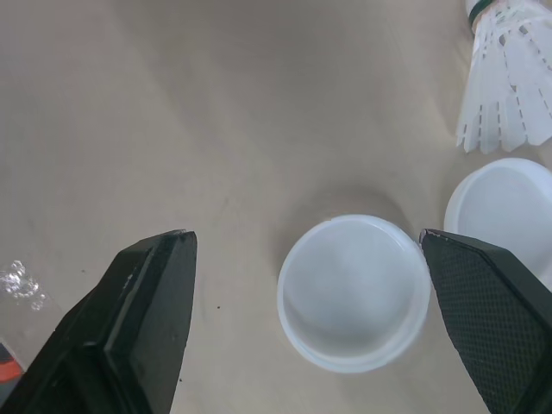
From the viewpoint of this photo, pixel column 296, row 335 is 13.3cm away.
The lid at column 354, row 294 sits 14.3cm from the camera.
The camera sees pixel column 519, row 82 at a depth of 15.6cm.
By my estimate, pixel column 398, row 272 is 14.1cm from the camera.
The distance from the camera to pixel column 268, row 284 is 14.8cm.
